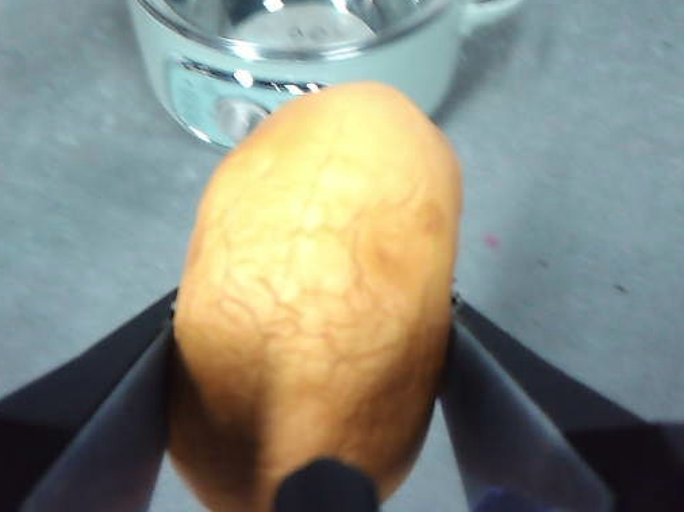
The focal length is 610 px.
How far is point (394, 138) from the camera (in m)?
0.105
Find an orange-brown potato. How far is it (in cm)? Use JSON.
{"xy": [314, 315], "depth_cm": 8.8}
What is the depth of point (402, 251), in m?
0.096
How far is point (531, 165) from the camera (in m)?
0.469
